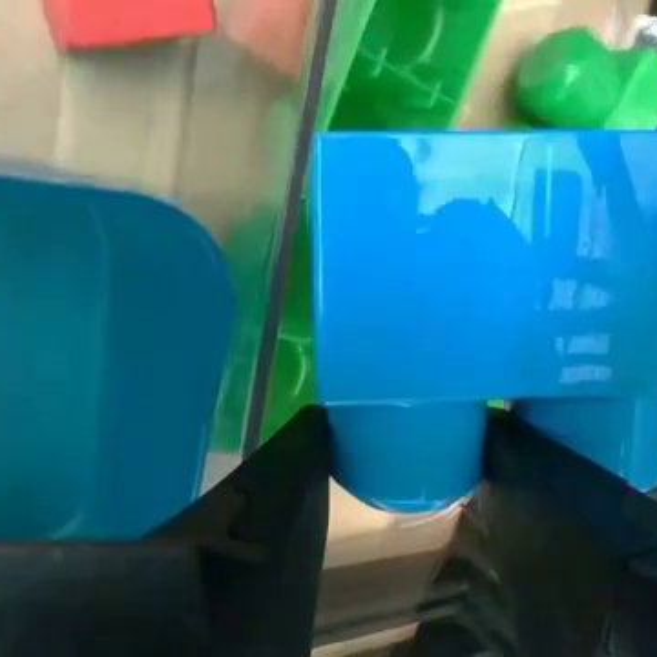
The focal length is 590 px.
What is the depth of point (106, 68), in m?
0.139
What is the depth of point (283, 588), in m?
0.067
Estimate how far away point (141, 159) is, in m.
0.150
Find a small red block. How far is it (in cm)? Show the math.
Pixel: (106, 33)
Endpoints: (50, 24), (214, 24)
Span in pixels = 214 - 50 = 164 px
Actual span ≈ 3.6 cm
Depth = focal length · actual span / span in pixels = 590 · 3.6 / 164 = 13.0 cm
